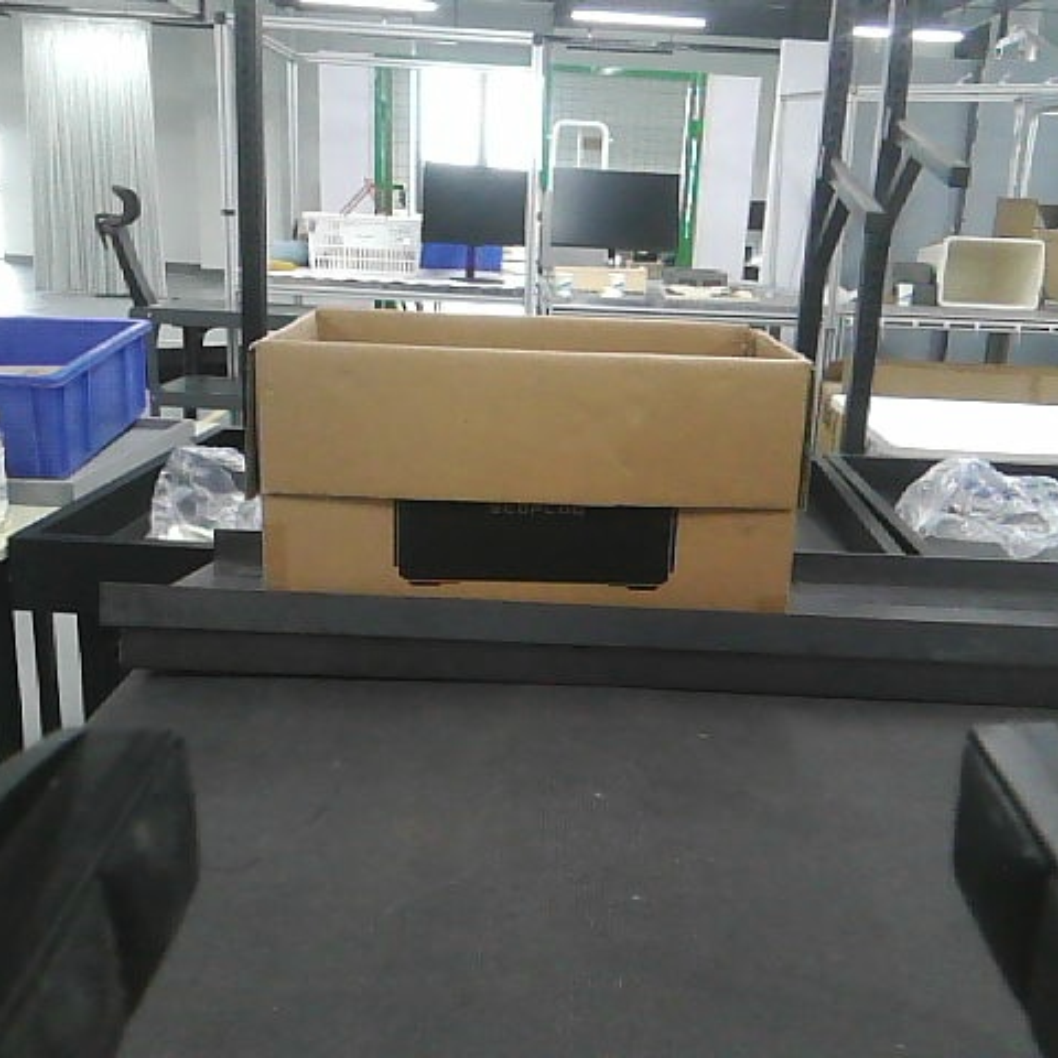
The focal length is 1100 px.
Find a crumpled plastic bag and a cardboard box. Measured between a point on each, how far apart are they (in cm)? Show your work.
Crumpled plastic bag: pixel (995, 508), depth ≈ 166.0 cm
Cardboard box: pixel (530, 486), depth ≈ 89.4 cm
Offset across the image ≈ 67.0 cm
Depth offset = 166.0 - 89.4 = 76.6 cm
Total distance = √(offset across the image² + depth offset²) = √(67.0² + 76.6²) = 101.8 cm
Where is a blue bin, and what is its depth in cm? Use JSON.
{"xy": [7, 380], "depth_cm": 145.2}
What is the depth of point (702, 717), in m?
0.893
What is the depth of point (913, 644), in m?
0.941
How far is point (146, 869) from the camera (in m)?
0.091
